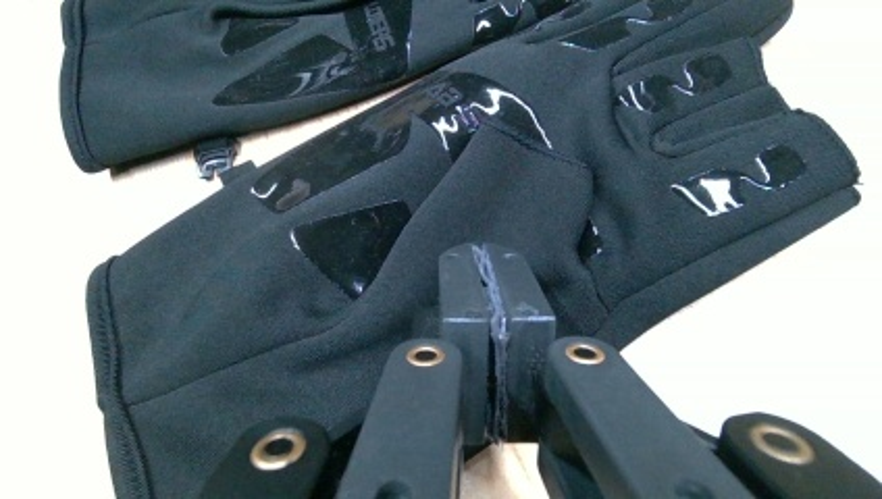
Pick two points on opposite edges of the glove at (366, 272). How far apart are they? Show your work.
Physical span ≈ 17.7 cm
Opposite edges: (99, 381), (783, 102)
Apparent span = sqrt((783 - 99)^2 + (381 - 102)^2) = 739 px
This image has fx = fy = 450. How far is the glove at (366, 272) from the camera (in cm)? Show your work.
Depth = focal length * physical span / apparent span = 450 * 17.7 / 739 = 10.8 cm
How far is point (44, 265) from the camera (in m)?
0.137
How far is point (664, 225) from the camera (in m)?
0.099
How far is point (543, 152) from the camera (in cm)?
10.6
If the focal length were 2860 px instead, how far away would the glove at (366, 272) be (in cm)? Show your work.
Depth = focal length * physical span / apparent span = 2860 * 17.7 / 739 = 68.5 cm
